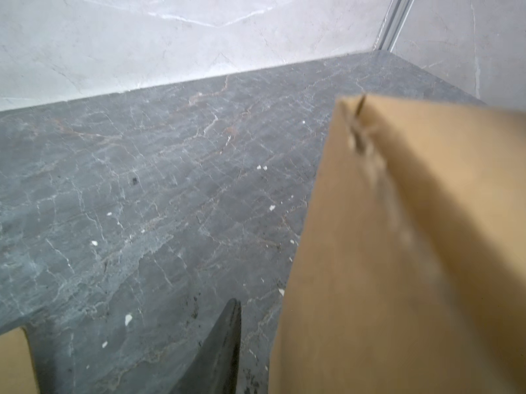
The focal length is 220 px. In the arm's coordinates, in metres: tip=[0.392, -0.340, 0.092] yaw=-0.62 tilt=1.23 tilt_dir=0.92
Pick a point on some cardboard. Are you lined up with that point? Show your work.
Cardboard: at (11, 371)
Going straight down, the gripper lands at: (258, 350)
Gap right in the picture ≈ -0.133 m
Gap up in the picture ≈ -0.011 m
Picture right, in the arm's axes = (cos(yaw), sin(yaw)) = (cos(-0.62), sin(-0.62)) = (0.814, -0.581)
Picture up, in the arm's axes = (-sin(yaw), cos(yaw)) = (0.581, 0.814)
Move = gap right × picture right + gap up × picture up = -0.133 × (0.814, -0.581) + (-0.011) × (0.581, 0.814) = (-0.115, 0.068) m
Target = tip + move = (0.392, -0.340) + (-0.115, 0.068) = (0.277, -0.272) m
Length of the move = √((-0.115)² + 0.068²) = 0.134 m
Lined up (within 0.02 m)? 0.134 ≥ 0.02, so no
